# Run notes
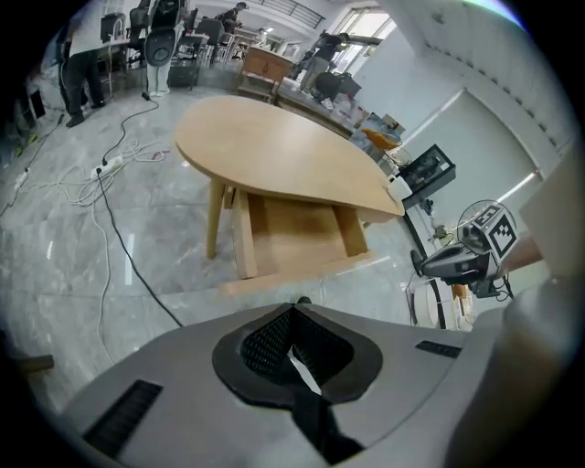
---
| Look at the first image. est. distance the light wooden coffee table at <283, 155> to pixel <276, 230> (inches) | 7.5 |
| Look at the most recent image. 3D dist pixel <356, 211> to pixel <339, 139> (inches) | 19.3 |
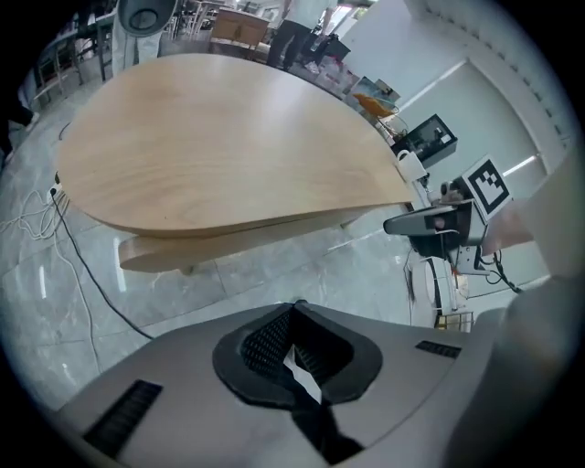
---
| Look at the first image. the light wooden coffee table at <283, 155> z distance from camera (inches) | 12.8 |
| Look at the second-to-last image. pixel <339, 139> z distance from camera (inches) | 25.4 |
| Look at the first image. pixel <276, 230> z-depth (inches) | 13.7 |
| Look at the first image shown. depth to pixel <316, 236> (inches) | 15.6 |
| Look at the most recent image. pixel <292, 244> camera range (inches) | 27.5 |
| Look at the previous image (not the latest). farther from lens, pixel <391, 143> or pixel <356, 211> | pixel <391, 143> |
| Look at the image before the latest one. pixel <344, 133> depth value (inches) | 104.4 |
